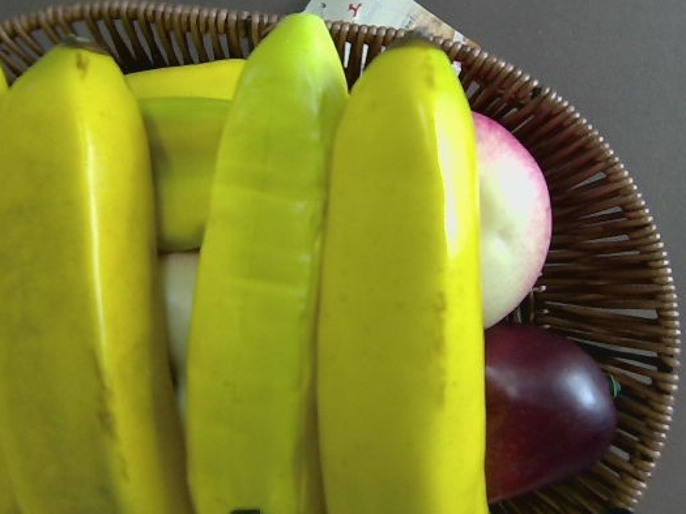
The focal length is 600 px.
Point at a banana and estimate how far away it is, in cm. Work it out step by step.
Location: (400, 324)
Edge pixels: (322, 279), (479, 276)
Span in the image = sqrt((479 - 322)^2 + (279 - 276)^2) = 157 px
Real span: about 3.8 cm
Depth = focal length * real span / span in the image = 600 * 3.8 / 157 = 14.5 cm
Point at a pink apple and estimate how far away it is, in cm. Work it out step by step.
Location: (516, 219)
Edge pixels: (510, 131), (519, 303)
Span in the image = sqrt((519 - 510)^2 + (303 - 131)^2) = 172 px
Real span: about 5.5 cm
Depth = focal length * real span / span in the image = 600 * 5.5 / 172 = 19.2 cm
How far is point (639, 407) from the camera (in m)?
0.221
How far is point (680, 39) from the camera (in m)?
0.257
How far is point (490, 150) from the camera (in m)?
0.183
